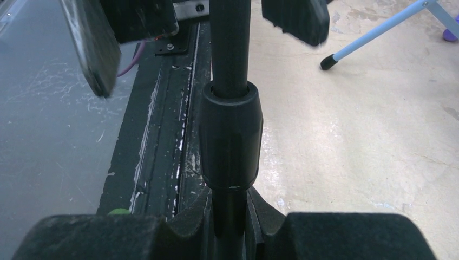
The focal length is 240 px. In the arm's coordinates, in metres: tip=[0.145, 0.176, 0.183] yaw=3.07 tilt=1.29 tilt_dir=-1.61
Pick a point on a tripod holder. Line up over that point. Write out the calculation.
Tripod holder: at (231, 227)
Going straight down, the gripper lands at: (229, 190)
Gap right in the picture ≈ 0.004 m
Gap up in the picture ≈ -0.027 m
Picture right, in the arm's axes = (cos(yaw), sin(yaw)) = (cos(3.07), sin(3.07)) = (-0.997, 0.072)
Picture up, in the arm's axes = (-sin(yaw), cos(yaw)) = (-0.072, -0.997)
Move = gap right · picture right + gap up · picture up = 0.004 · (-0.997, 0.072) + (-0.027) · (-0.072, -0.997) = (-0.002, 0.027) m
Goal = tip + move = (0.145, 0.176) + (-0.002, 0.027) = (0.143, 0.203) m
Distance to move = √((-0.002)² + 0.027²) = 0.027 m
Lined up already (within 0.02 m)? 0.027 ≥ 0.02, so no
